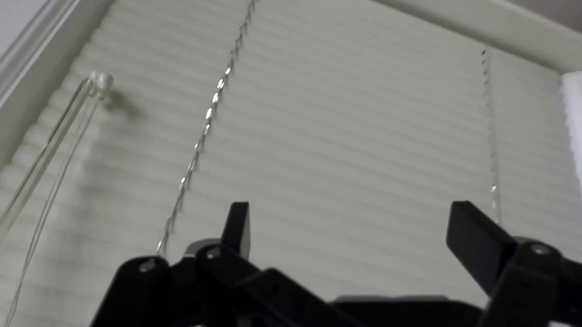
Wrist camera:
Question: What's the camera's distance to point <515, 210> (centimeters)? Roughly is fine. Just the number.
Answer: 41

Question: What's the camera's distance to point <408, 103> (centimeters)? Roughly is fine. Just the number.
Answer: 44

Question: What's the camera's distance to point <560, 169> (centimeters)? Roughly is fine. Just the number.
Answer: 47

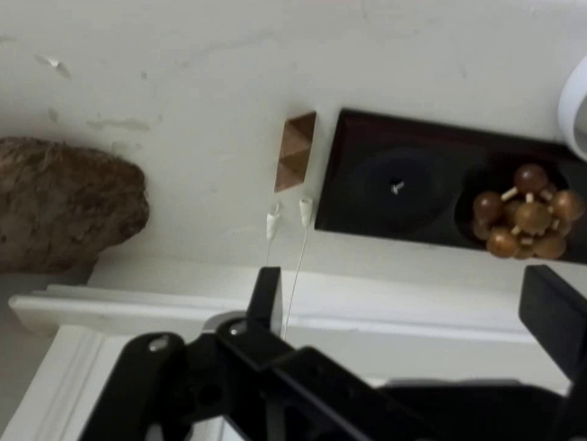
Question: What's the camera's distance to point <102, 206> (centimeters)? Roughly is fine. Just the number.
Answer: 38

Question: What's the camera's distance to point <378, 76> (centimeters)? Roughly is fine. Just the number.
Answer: 31

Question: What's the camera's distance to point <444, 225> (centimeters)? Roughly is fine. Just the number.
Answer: 40

